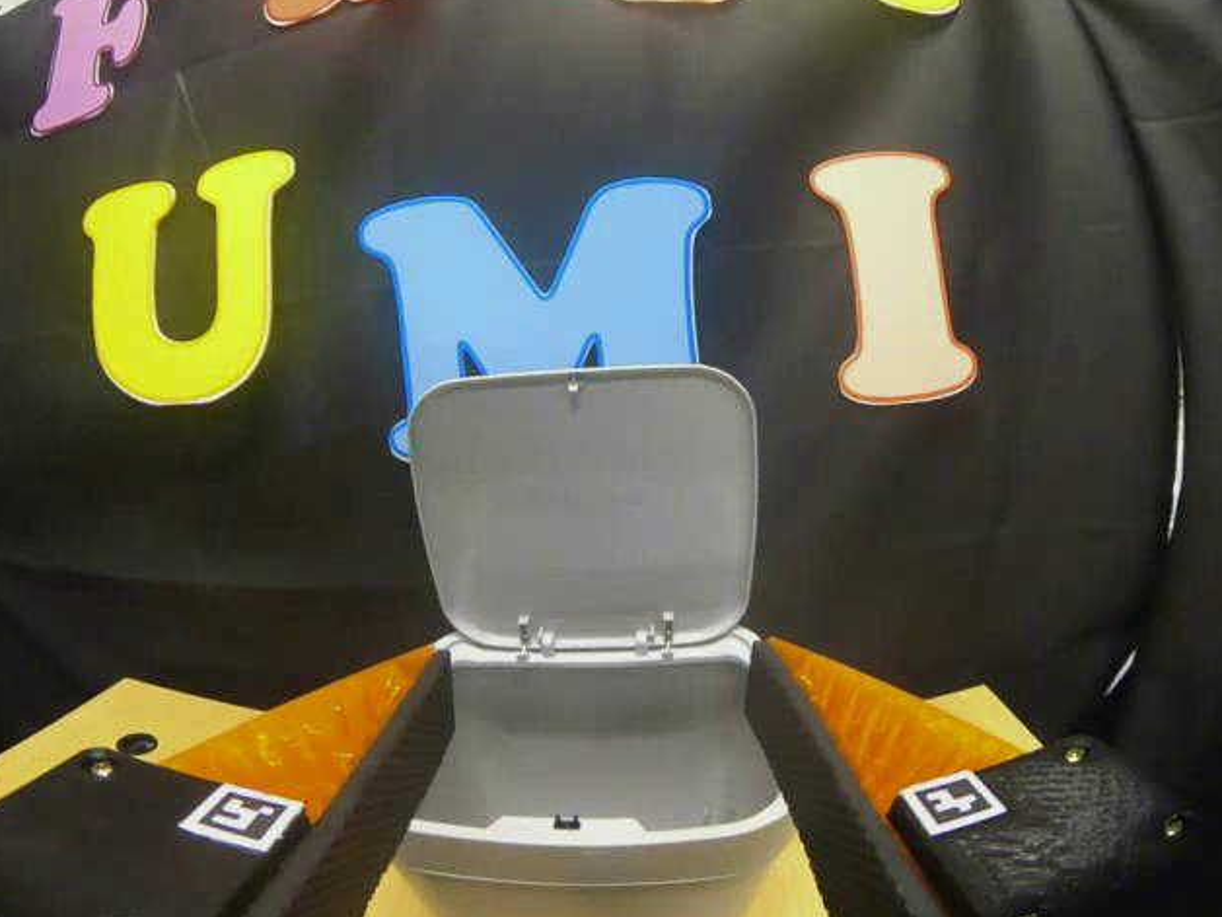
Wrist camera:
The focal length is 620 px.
the lid seen at (588, 462) width ... 0.19m
